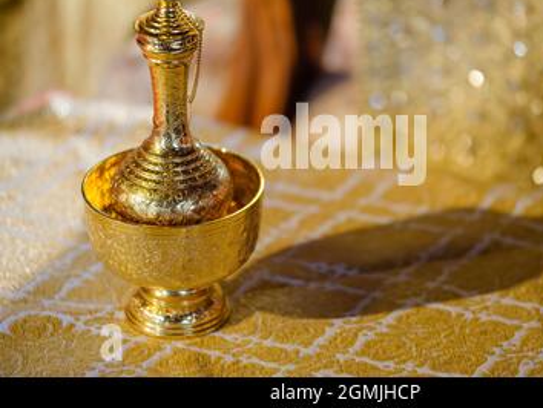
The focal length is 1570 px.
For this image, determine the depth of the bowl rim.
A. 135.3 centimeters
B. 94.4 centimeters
B. 94.4 centimeters
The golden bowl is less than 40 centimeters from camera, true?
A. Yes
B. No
B. No
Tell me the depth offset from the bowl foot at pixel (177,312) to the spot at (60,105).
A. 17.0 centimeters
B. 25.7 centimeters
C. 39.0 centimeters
B. 25.7 centimeters
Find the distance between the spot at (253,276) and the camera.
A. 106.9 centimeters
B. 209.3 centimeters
A. 106.9 centimeters
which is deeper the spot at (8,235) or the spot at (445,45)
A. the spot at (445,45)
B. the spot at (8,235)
A. the spot at (445,45)
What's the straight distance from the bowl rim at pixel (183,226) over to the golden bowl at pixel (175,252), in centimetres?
1.8 centimeters
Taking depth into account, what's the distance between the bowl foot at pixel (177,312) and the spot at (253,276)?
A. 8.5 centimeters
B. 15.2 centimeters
A. 8.5 centimeters
